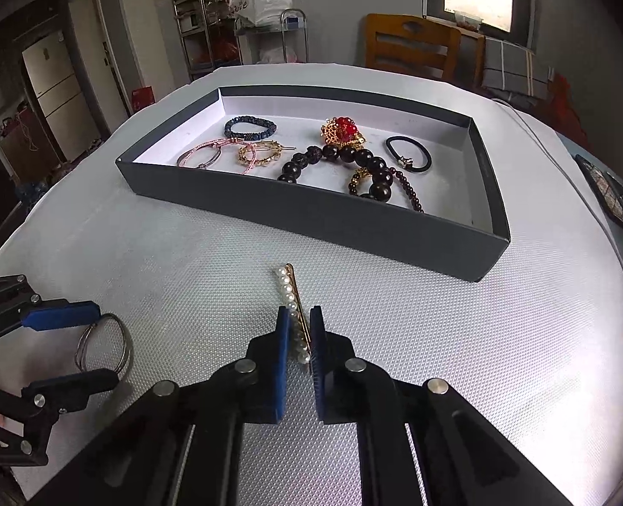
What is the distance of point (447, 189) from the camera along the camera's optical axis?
0.610 ft

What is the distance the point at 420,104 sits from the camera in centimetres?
21.0

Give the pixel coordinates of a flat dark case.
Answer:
[608,190]

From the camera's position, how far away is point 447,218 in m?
0.167

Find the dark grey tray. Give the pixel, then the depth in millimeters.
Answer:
(343,224), 141 millimeters

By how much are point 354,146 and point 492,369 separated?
19.7 cm

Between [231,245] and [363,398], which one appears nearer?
[363,398]

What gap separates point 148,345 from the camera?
12.0 cm

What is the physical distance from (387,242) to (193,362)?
0.121 metres

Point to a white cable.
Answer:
[577, 189]

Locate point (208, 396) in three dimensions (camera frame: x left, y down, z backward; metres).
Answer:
(0.028, 0.040, -0.061)

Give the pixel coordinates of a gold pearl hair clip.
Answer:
(294, 309)

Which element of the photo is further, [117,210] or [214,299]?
[117,210]

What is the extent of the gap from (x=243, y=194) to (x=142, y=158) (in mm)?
139

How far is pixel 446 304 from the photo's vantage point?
0.428 feet

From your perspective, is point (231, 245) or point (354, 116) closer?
point (231, 245)

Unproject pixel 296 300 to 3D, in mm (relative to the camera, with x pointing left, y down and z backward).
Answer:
(8, 25, -136)

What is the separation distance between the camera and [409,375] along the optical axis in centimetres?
10.9

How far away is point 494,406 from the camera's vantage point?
92 millimetres

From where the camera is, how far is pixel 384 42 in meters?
0.822

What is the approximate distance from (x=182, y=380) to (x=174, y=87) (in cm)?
260.4
